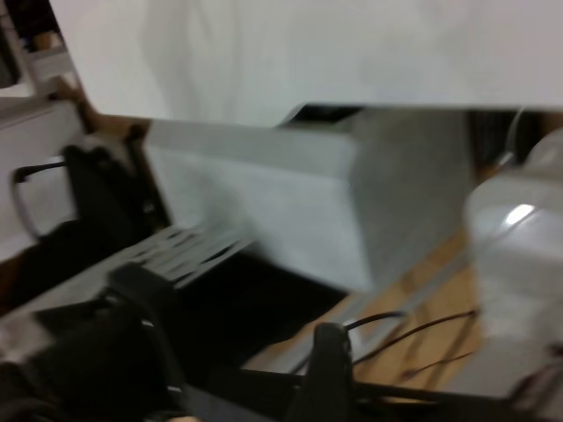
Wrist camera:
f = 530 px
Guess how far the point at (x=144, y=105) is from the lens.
0.708 m

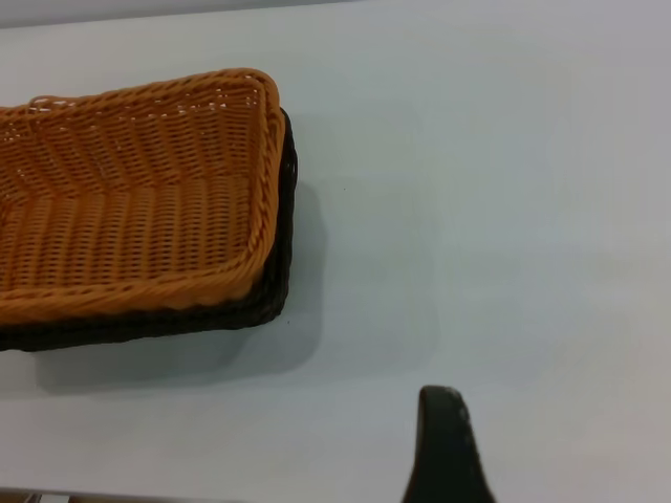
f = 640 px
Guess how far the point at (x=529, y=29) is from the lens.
0.644 m

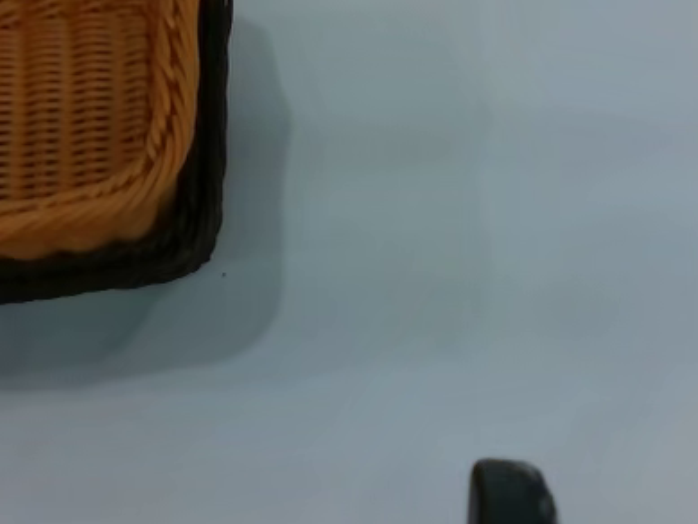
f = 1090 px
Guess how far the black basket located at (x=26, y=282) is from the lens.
0.431 m

